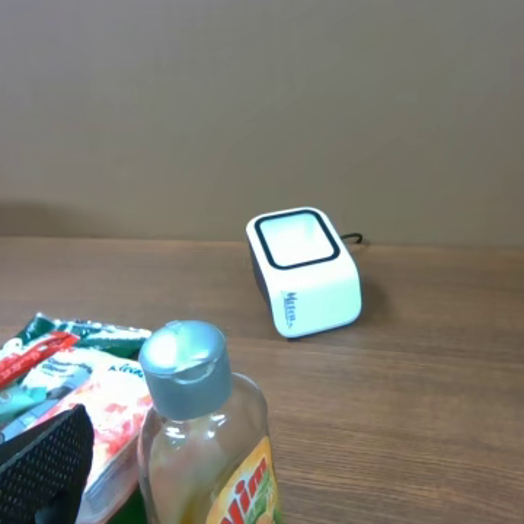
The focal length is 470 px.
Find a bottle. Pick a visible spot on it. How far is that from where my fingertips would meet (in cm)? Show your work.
Where the fingertips would meet: at (318, 434), depth ≈ 9.5 cm
Bottle: at (203, 444), depth ≈ 17.4 cm
Ahead = object depth - fingertip depth = 17.4 - 9.5 = 7.9 cm
Right of the fingertips ≈ -4.3 cm
Down from the fingertips ≈ 3.3 cm
Total distance = √(ahead² + right² + down²) = √(7.9² + (-4.3)² + 3.3²) = 9.6 cm
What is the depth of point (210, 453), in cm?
17.6
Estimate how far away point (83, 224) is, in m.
0.739
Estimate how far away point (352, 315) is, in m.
0.465
